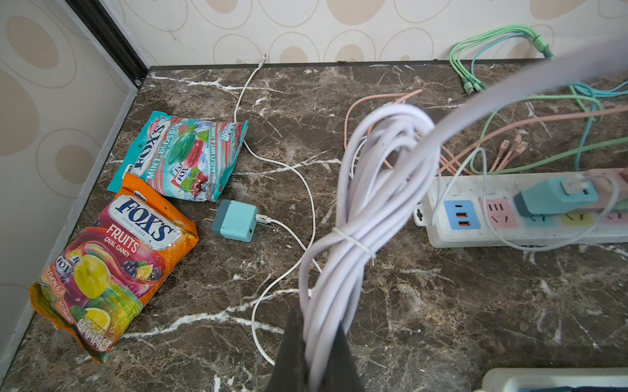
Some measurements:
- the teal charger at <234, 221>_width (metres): 0.049
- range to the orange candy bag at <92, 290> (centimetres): 23.3
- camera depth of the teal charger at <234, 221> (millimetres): 261
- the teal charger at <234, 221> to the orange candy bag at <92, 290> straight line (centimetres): 15.8
